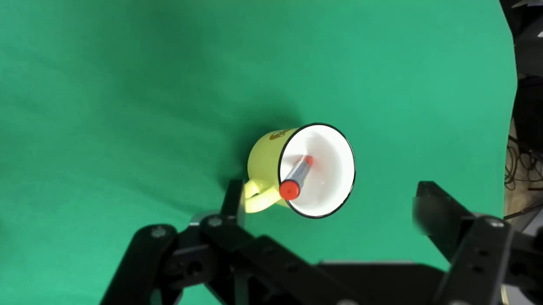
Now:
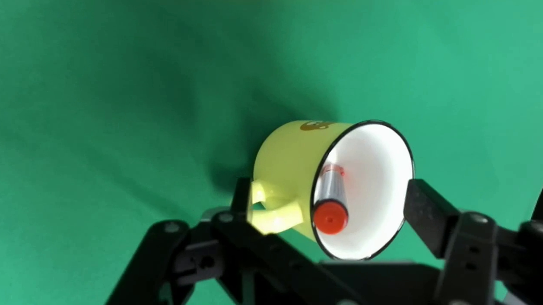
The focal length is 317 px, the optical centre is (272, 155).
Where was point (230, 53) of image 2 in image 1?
[212, 100]
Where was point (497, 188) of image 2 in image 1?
[462, 140]
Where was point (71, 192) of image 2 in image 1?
[137, 212]
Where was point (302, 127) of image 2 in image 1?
[270, 137]
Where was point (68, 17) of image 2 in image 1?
[112, 109]
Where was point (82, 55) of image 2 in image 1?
[125, 128]
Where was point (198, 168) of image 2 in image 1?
[210, 180]
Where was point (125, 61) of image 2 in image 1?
[149, 125]
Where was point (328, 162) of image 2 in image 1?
[298, 155]
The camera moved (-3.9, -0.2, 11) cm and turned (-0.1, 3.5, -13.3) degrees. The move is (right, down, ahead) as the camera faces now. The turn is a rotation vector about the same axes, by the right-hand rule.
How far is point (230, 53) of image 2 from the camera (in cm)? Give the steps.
In image 1: (212, 100)
Lens distortion: small
Corrected for the turn = (212, 100) rotated by (0.1, -3.5, 13.3) degrees = (206, 84)
Shift in y = 84 - 53 = 31 px
Pixels from centre = 84 - 155 = -71 px
Depth = (focal length * move down - pixels from centre * move ahead) / shift = (317 * (-0.2) - (-71) * 11) / 31 = (-63.4 - (-781)) / 31 = 717.6 / 31 = 23.1 cm
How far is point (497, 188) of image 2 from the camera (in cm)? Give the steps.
In image 1: (462, 140)
Lens distortion: small
Corrected for the turn = (462, 140) rotated by (0.1, -3.5, 13.3) degrees = (435, 180)
Shift in x = 435 - 497 = -62 px
Pixels from centre = 435 - 272 = 163 px
Depth = (focal length * move right - pixels from centre * move ahead) / shift = (317 * (-3.9) - 163 * 11) / (-62) = (-1236.3 - 1793) / (-62) = -3029.3 / (-62) = 48.9 cm
